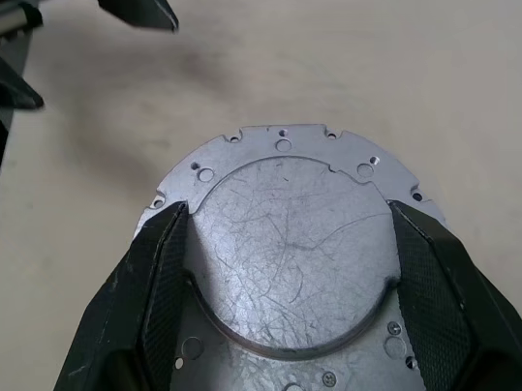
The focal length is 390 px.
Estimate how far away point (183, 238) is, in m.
0.098
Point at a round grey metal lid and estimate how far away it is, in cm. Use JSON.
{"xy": [291, 259], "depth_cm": 9.5}
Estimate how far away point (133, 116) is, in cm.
23.5
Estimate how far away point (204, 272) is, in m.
0.095
